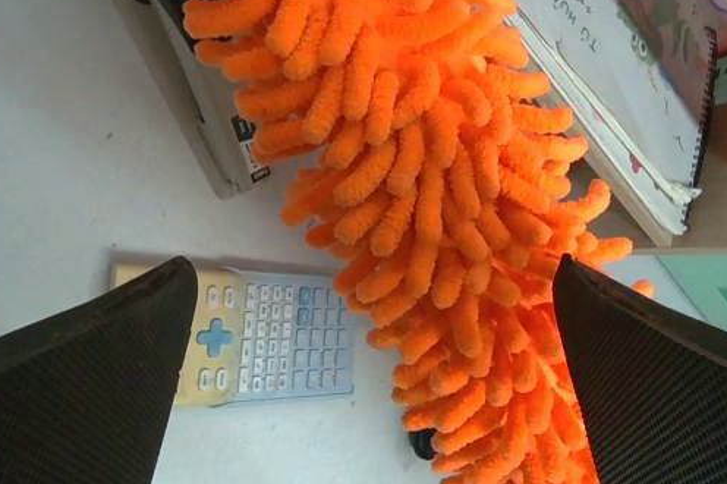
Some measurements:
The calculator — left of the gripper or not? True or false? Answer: True
